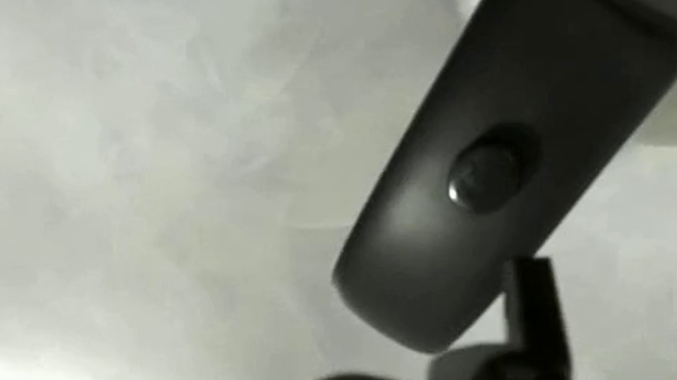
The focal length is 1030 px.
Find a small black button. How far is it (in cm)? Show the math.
Pixel: (490, 168)
Edge pixels: (457, 204), (513, 148)
Size in the image = √((513 − 457)² + (204 − 148)²) = 79 px
Actual size ≈ 1.7 cm
Distance from the camera = focal length × actual size ÷ size in the image = 1030 × 1.7 ÷ 79 = 22.2 cm
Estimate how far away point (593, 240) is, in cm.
44.3
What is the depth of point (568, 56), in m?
0.200
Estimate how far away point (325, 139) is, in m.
0.443
